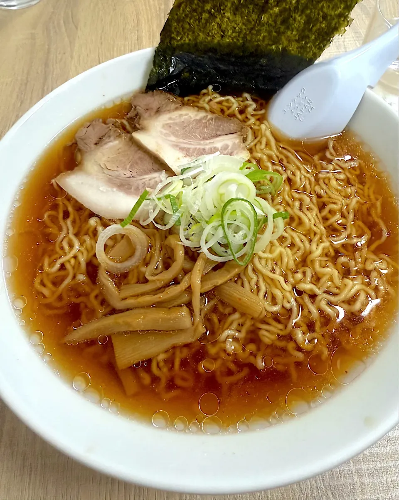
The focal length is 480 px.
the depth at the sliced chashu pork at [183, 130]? Roughly 27.5 cm
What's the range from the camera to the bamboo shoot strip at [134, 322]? Roughly 22.2 cm
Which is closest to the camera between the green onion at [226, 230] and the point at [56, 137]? The green onion at [226, 230]
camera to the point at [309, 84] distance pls Roughly 26.6 cm
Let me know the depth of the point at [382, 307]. Roughly 24.5 cm
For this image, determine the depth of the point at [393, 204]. Roughly 26.6 cm
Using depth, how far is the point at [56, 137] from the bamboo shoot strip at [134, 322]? Roughly 12.3 cm
